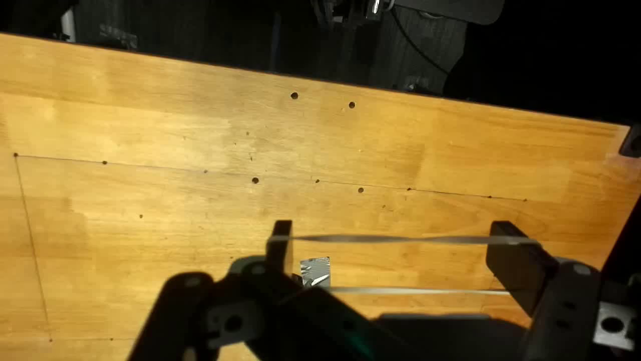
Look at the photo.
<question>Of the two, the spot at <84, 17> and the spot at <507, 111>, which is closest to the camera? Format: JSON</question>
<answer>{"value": "spot at <507, 111>"}</answer>
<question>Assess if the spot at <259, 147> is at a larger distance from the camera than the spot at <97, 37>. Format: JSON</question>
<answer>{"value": false}</answer>
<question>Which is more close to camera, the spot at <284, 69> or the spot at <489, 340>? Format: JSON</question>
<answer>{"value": "spot at <489, 340>"}</answer>
